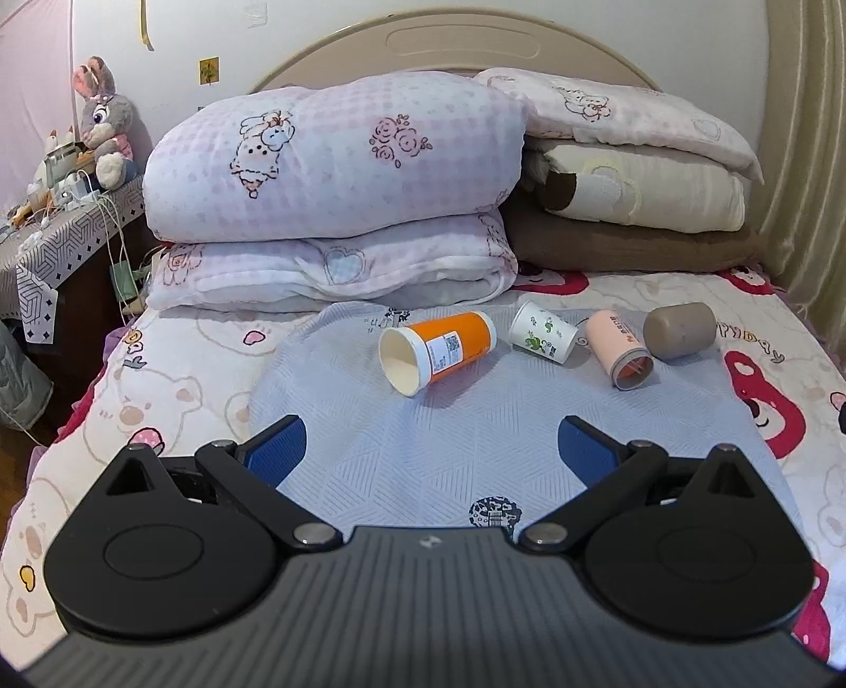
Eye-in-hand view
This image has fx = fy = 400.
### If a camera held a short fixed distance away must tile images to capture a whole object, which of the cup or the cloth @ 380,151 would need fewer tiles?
The cup

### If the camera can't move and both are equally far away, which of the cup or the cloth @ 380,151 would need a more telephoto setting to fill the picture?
The cup

